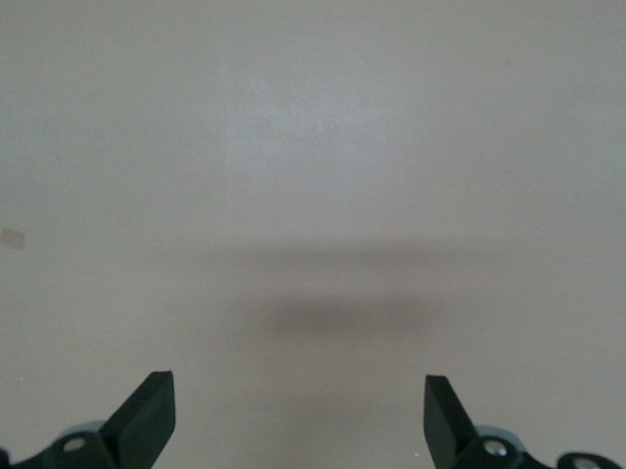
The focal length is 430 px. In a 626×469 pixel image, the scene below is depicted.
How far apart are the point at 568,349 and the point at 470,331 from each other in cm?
14.3

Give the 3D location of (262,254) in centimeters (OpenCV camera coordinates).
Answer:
(-6.6, 2.7, 57.0)

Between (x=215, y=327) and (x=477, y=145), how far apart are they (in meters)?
0.425

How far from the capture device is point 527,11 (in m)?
0.522

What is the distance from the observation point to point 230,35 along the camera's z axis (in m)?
0.534

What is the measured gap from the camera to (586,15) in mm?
521

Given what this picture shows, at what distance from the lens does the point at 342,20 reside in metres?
0.529

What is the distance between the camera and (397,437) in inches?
23.65

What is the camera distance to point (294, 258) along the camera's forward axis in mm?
570

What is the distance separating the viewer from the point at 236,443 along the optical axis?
0.606m

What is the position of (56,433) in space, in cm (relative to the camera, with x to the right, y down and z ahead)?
(-35.6, 27.7, 60.8)

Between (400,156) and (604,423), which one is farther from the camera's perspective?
(604,423)

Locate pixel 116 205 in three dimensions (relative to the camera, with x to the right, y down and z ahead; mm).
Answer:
(-256, -38, 565)

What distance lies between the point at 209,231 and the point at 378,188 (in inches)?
8.99

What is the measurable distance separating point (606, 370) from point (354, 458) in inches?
14.90

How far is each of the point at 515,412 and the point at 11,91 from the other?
2.616ft

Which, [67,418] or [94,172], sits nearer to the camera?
[94,172]

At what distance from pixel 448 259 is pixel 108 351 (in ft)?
1.566

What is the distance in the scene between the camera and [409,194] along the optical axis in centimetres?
55.6

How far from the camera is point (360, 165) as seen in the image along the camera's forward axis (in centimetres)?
55.3
